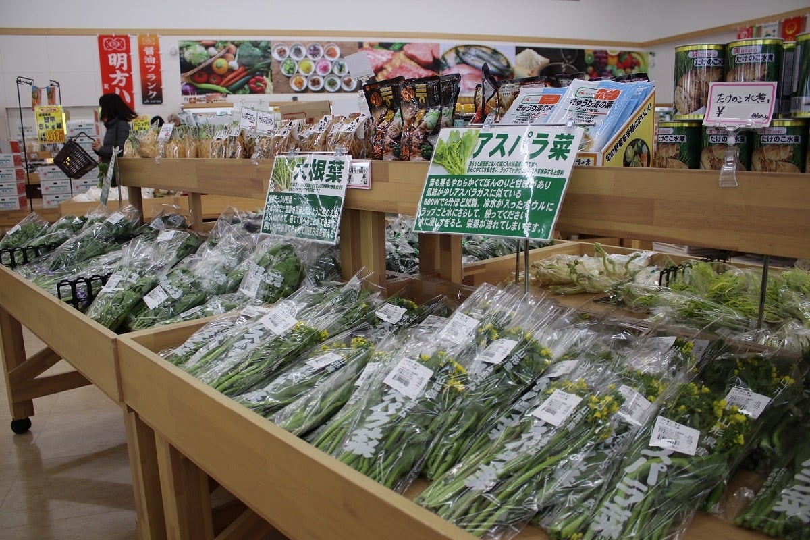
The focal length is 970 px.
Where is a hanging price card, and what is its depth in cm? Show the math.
Position in the image: (498, 181)
Opposite edges: (418, 203), (576, 156)
Apparent size = sqrt((576 - 418)^2 + (203 - 156)^2) = 165 px
Physical size ≈ 26.3 cm
Distance from the camera = focal length * physical size / apparent size = 970 * 26.3 / 165 = 154.6 cm
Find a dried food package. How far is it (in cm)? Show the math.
Position in the image: (594, 109)
Opposite edges: (549, 123), (634, 88)
Apparent size = sqrt((634 - 549)^2 + (123 - 88)^2) = 92 px
Physical size ≈ 15.4 cm
Distance from the camera = focal length * physical size / apparent size = 970 * 15.4 / 92 = 162.4 cm
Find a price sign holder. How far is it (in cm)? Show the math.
Position in the image: (738, 117)
Opposite edges: (720, 186), (748, 82)
Apparent size = sqrt((748 - 720)^2 + (186 - 82)^2) = 108 px
Physical size ≈ 14.8 cm
Distance from the camera = focal length * physical size / apparent size = 970 * 14.8 / 108 = 132.9 cm
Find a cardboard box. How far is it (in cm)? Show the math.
Position in the image: (626, 139)
Opposite edges: (588, 166), (655, 117)
Apparent size = sqrt((655 - 588)^2 + (166 - 117)^2) = 83 px
Physical size ≈ 13.8 cm
Distance from the camera = focal length * physical size / apparent size = 970 * 13.8 / 83 = 161.3 cm
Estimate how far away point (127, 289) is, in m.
2.23
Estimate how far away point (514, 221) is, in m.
1.50
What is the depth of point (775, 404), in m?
1.45
